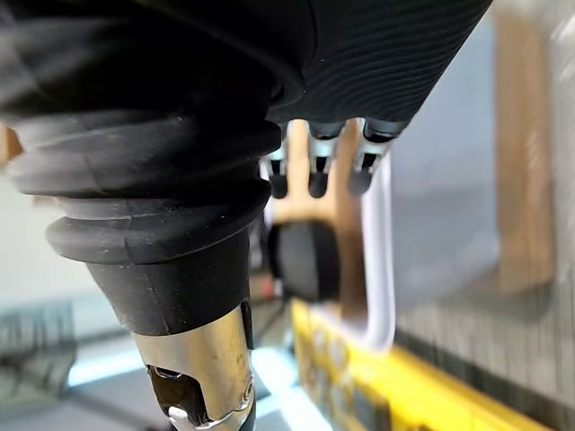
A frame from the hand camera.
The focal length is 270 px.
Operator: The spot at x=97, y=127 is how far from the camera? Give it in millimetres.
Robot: 49 millimetres.
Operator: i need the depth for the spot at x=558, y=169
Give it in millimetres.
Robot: 497 millimetres.
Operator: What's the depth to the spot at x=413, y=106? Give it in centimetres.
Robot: 9.3 centimetres.
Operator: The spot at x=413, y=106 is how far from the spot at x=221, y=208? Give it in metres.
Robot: 0.075 metres.
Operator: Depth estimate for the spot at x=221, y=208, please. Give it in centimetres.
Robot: 6.3 centimetres.
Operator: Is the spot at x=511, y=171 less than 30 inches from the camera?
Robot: Yes.
